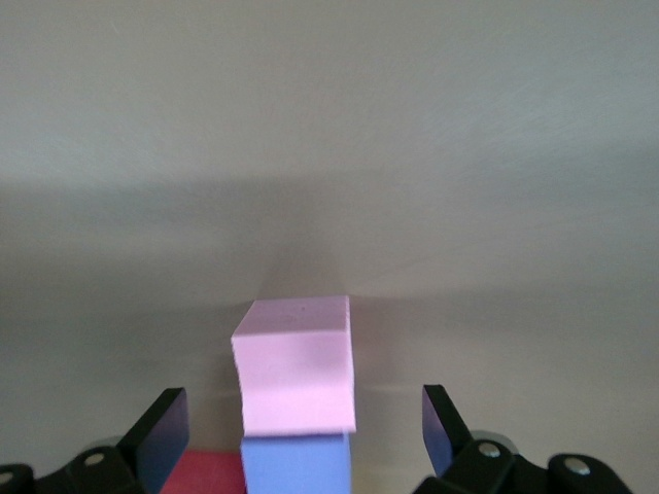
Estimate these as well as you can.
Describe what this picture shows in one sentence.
A pink cube sits on top of a blue one beside a partly visible red block, between the two black fingers of a gripper, against a plain greyish surface.
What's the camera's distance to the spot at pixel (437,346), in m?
0.276 m
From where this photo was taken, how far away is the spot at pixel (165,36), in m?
0.242 m
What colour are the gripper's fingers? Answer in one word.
Black
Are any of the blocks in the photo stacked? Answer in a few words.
Yes, they are.
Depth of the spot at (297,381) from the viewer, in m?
0.216 m
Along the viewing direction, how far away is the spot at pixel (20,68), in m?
0.251 m
